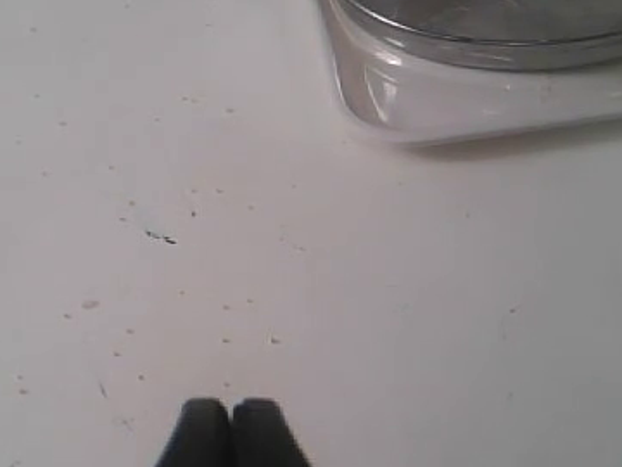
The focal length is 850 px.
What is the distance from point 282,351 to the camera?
0.911ft

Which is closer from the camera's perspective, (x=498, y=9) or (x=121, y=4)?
(x=498, y=9)

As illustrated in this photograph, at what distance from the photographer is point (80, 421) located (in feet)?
0.862

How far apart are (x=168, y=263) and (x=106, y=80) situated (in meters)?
0.129

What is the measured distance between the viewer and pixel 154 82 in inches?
15.47

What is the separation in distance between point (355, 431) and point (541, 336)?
6.8 cm

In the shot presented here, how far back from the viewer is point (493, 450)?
0.250m

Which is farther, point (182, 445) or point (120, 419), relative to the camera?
point (120, 419)

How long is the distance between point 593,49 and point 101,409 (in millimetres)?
235

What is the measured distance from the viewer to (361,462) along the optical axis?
24.8cm

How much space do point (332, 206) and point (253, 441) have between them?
228mm

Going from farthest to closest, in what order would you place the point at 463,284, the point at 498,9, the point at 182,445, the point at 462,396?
the point at 498,9, the point at 463,284, the point at 462,396, the point at 182,445

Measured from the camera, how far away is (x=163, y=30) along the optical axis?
0.424 meters

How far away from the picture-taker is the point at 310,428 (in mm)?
257

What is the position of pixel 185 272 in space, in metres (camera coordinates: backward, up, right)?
(-0.306, -0.014, -0.045)

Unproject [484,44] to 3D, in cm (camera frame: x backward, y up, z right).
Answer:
(-35.7, 7.7, 7.0)

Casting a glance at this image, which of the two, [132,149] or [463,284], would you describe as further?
[132,149]

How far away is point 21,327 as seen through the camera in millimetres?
291

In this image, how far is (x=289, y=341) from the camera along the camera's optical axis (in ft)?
0.921

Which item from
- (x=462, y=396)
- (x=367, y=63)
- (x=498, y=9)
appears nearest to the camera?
(x=462, y=396)

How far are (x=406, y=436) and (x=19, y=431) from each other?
0.393 feet

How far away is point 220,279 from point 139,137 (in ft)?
0.310

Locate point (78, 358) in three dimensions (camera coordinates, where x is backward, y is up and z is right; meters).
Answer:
(-0.281, -0.042, -0.078)
